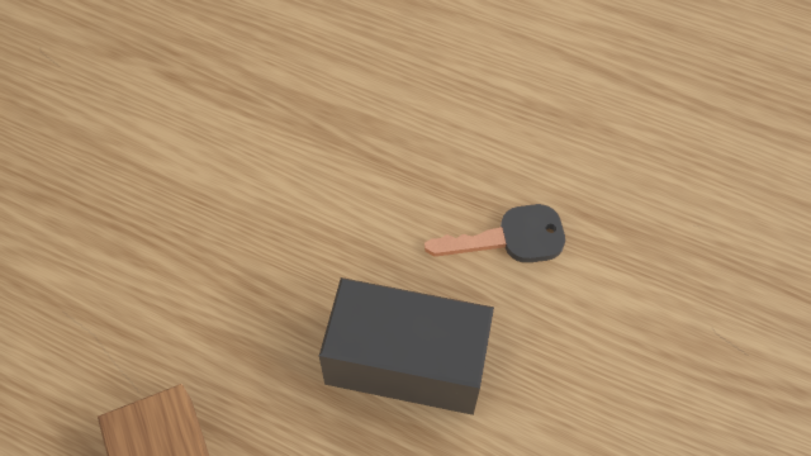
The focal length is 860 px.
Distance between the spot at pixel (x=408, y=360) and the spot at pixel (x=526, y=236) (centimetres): 7.7 centimeters
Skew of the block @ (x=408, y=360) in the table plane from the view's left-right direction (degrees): 12°
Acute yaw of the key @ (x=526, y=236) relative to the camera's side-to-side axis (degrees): 9°
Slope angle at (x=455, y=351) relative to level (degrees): 0°
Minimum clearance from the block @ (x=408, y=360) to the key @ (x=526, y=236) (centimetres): 2.8 centimeters
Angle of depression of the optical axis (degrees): 60°
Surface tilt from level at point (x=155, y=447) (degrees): 0°
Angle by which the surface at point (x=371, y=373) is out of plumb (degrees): 1°
